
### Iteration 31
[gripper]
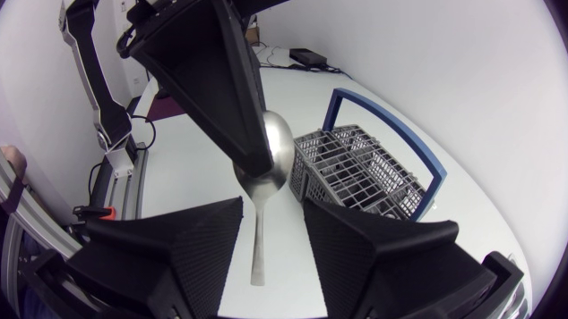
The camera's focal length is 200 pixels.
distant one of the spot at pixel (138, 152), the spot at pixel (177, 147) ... the spot at pixel (177, 147)
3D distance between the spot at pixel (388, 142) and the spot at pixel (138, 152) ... 685 millimetres

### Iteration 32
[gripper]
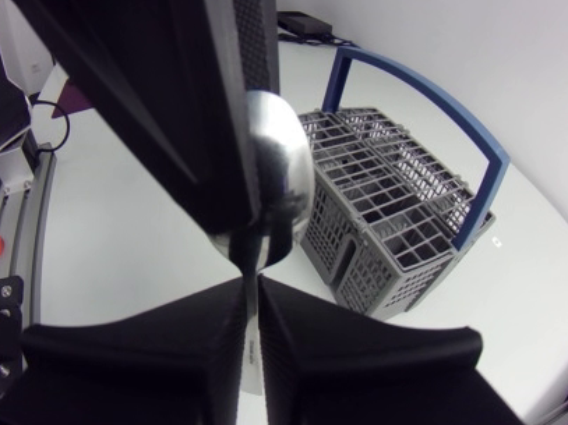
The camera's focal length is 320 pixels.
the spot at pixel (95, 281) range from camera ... 310 millimetres
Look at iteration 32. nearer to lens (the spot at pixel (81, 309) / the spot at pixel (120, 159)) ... the spot at pixel (81, 309)
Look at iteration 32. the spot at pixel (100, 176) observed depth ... 428 millimetres
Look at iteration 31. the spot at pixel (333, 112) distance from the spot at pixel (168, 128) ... 487 millimetres
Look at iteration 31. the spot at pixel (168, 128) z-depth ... 548 millimetres
